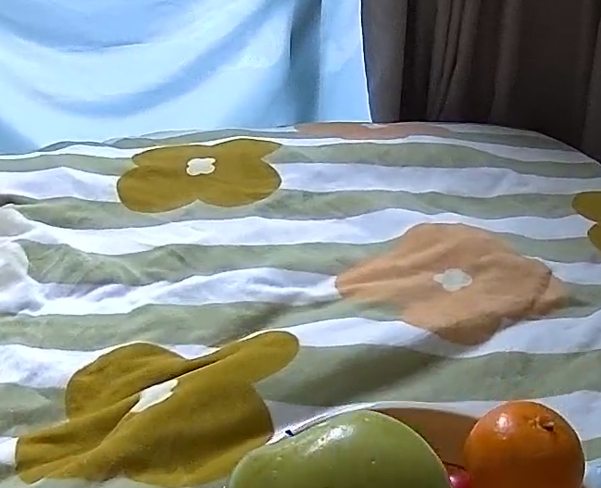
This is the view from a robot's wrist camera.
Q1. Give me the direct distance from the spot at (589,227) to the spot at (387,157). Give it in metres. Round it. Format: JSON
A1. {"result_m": 0.36}

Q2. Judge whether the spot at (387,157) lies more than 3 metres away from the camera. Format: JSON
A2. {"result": false}

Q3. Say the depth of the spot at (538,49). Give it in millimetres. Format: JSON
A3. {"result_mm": 1438}

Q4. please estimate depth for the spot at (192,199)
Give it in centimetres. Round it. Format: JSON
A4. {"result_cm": 105}

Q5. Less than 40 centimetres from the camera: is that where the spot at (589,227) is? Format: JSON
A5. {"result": false}

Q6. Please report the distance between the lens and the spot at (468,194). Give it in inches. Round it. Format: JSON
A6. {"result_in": 43}

